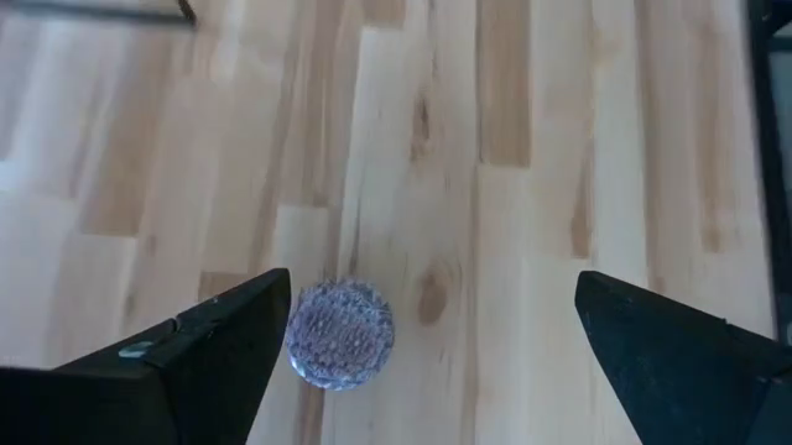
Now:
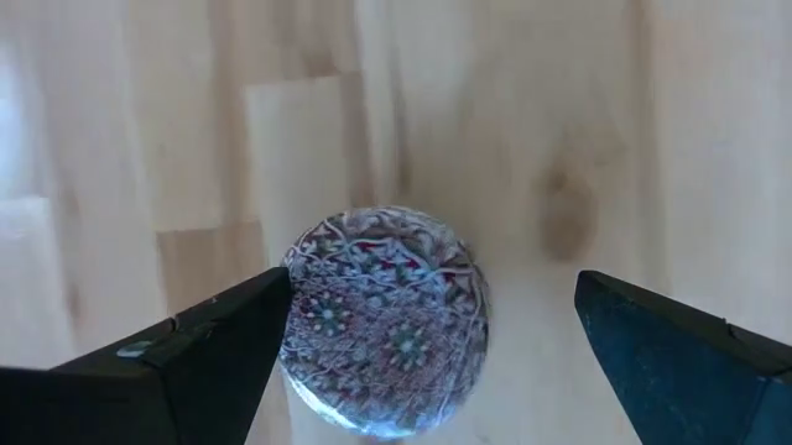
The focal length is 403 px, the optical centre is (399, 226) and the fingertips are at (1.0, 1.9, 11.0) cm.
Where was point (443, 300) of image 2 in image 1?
[377, 323]
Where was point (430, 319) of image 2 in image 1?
[369, 330]
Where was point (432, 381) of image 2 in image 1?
[366, 359]
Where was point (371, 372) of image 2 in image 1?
[337, 354]
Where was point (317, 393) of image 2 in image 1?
[307, 365]
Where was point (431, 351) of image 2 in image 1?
[368, 346]
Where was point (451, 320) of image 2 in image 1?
[379, 332]
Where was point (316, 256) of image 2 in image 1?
[320, 295]
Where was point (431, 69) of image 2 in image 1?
[376, 213]
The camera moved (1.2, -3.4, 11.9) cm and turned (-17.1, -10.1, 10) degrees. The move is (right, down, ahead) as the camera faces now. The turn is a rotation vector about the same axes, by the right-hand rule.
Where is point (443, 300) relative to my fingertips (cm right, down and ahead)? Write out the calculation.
Match in image 1: (377, 323)
Lens distortion: small
Corrected for the turn = (377, 323) rotated by (17.1, 10.1, -10) degrees = (455, 198)
Shift in y = 198 - 300 = -102 px
Pixels from centre = 198 - 226 = -28 px
Depth = (focal length · move down - pixels from centre · move ahead) / shift = (403 · (-3.4) - (-28) · 11.9) / (-102) = (-1370.2 - (-333.2)) / (-102) = -1037 / (-102) = 10.2 cm
Right of the camera = (x - centre x) · depth / focal length = (443 - 399) · 10.2 / 403 = 1.1 cm
Down from the camera = (y - centre y) · depth / focal length = (300 - 226) · 10.2 / 403 = 1.9 cm
Offset = (right, down, depth) - fingertips = (1.1, 1.9, 10.2) - (1.0, 1.9, 11.0) = (0.1, 0.0, -0.8) cm
Between the fingers? yes
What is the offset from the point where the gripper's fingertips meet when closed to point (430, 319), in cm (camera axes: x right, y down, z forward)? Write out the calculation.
Match in image 1: (369, 330)
Lens distortion: small
Corrected for the turn = (369, 330) rotated by (17.1, 10.1, -10) degrees = (448, 205)
Shift in y = 205 - 319 = -114 px
Pixels from centre = 205 - 226 = -21 px
Depth = (focal length · move down - pixels from centre · move ahead) / shift = (403 · (-3.4) - (-21) · 11.9) / (-114) = (-1370.2 - (-249.9)) / (-114) = -1120.3 / (-114) = 9.8 cm
Right of the camera = (x - centre x) · depth / focal length = (430 - 399) · 9.8 / 403 = 0.8 cm
Down from the camera = (y - centre y) · depth / focal length = (319 - 226) · 9.8 / 403 = 2.3 cm
Offset = (right, down, depth) - fingertips = (0.8, 2.3, 9.8) - (1.0, 1.9, 11.0) = (-0.2, 0.4, -1.2) cm
Between the fingers? yes
